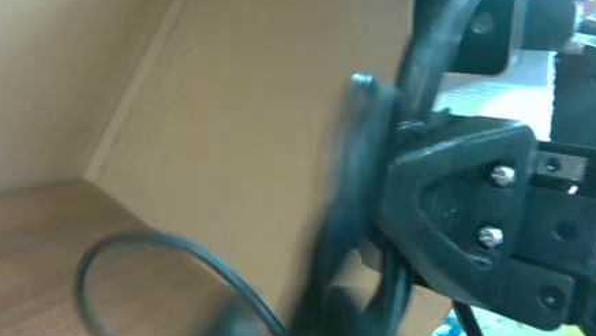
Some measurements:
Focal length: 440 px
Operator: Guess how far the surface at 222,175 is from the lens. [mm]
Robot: That's 913 mm.
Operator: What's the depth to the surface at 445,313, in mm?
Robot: The depth is 835 mm.
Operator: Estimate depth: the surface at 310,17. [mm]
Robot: Estimated at 829 mm.
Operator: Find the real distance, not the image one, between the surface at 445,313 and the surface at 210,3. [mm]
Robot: Close to 753 mm.
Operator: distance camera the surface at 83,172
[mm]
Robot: I'd say 980 mm.
